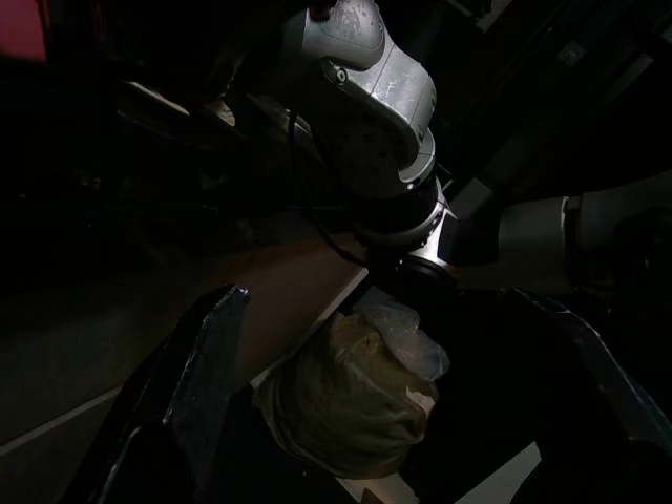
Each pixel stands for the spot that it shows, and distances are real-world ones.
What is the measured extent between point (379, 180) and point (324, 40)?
9.2cm

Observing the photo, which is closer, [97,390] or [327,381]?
[97,390]

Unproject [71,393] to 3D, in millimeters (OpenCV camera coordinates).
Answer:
(-201, 107, 322)

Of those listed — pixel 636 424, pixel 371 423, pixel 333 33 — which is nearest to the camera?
pixel 636 424

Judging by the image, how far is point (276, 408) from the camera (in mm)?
913

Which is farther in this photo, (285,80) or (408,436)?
(408,436)

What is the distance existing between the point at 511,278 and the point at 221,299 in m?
0.238

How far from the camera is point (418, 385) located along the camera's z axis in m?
0.887

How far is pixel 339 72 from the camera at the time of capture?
0.200 m

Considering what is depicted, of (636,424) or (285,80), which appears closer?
(636,424)

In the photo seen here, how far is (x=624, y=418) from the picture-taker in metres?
0.065

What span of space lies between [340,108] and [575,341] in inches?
6.72

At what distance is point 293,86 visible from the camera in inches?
8.06

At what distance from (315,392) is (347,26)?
0.814 meters

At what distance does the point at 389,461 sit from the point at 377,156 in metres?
0.838

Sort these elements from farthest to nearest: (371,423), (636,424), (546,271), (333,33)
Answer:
(371,423) → (546,271) → (333,33) → (636,424)

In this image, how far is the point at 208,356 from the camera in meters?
0.084

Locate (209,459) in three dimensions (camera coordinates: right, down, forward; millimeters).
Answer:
(-24, 40, 81)

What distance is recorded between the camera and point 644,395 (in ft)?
0.228

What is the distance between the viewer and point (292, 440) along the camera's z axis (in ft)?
2.966

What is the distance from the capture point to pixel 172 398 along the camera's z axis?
69mm

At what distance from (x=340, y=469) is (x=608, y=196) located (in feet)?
2.757

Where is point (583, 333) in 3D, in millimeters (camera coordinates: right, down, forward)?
(46, 15, 80)
